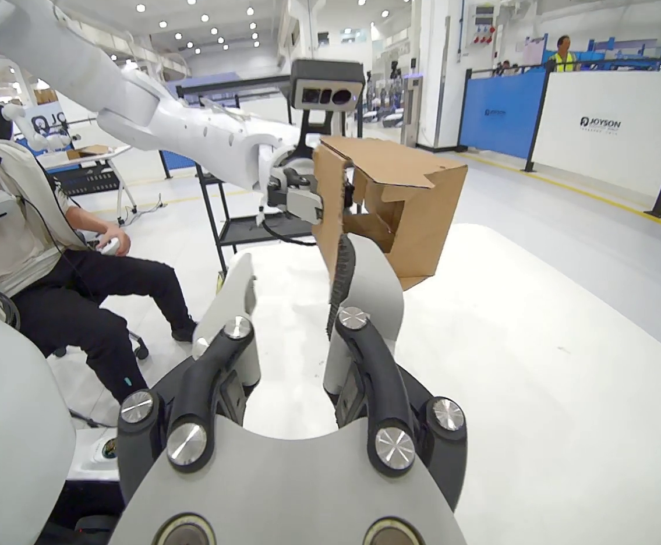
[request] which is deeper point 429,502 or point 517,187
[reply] point 517,187
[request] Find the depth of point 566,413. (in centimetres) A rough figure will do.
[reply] 30 centimeters
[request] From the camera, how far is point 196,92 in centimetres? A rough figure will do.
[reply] 116 centimeters
